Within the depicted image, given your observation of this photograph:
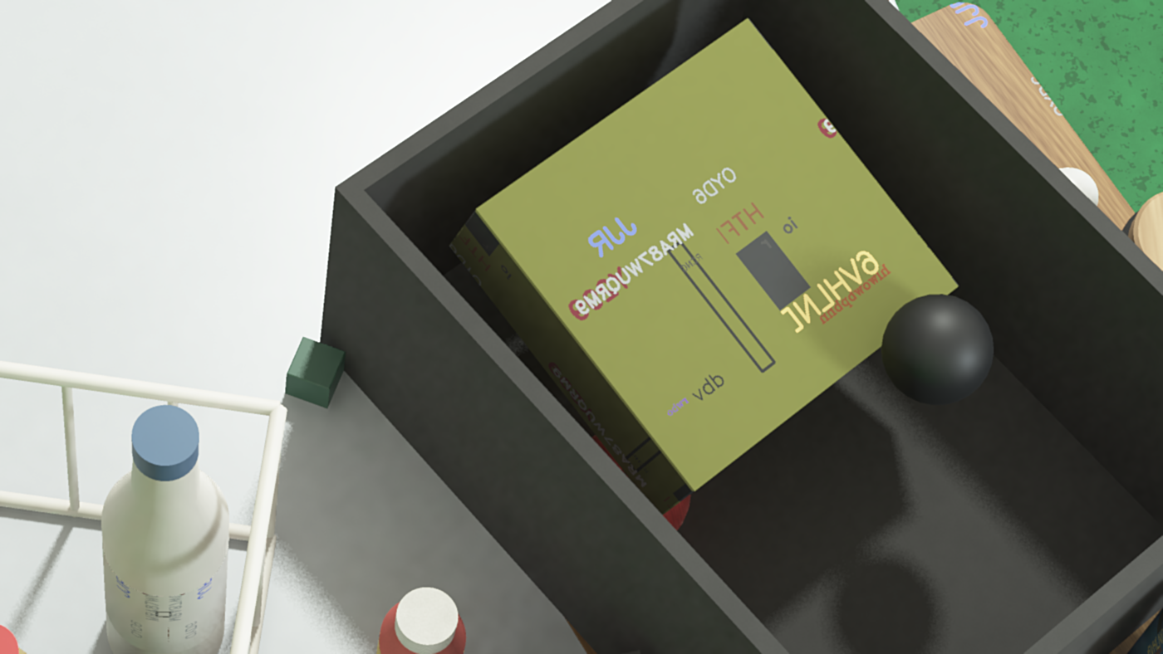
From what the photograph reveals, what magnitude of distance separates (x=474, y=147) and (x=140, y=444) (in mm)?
287

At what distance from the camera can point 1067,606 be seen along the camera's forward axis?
160.2cm

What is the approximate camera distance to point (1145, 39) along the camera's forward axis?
2522 millimetres

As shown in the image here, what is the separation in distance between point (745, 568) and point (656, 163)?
0.23 meters

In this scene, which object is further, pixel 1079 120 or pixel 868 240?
pixel 1079 120

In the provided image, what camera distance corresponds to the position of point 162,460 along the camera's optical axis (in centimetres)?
132.9

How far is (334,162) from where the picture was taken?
5.499 ft

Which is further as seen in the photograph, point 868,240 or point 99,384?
point 868,240

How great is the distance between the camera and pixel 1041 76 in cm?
249.2

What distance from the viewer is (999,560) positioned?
5.281ft

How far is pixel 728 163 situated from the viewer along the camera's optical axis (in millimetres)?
1530

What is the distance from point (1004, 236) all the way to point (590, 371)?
0.25 metres

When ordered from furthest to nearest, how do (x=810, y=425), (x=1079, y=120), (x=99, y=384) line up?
(x=1079, y=120), (x=810, y=425), (x=99, y=384)

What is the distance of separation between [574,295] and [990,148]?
236 mm

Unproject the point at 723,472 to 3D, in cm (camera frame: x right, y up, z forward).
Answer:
(7.6, -7.8, 161.4)

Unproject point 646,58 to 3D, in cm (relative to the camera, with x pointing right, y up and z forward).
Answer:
(3.5, 14.5, 161.4)

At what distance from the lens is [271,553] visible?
1555 mm
